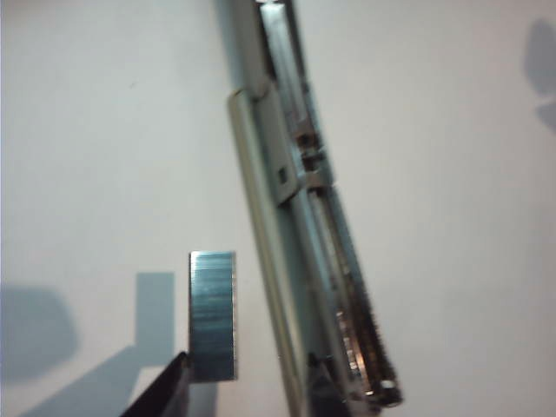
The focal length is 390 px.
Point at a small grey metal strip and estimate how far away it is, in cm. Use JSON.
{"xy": [211, 268], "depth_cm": 11.2}
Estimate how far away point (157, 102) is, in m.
0.173
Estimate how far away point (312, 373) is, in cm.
8.9
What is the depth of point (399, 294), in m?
0.196
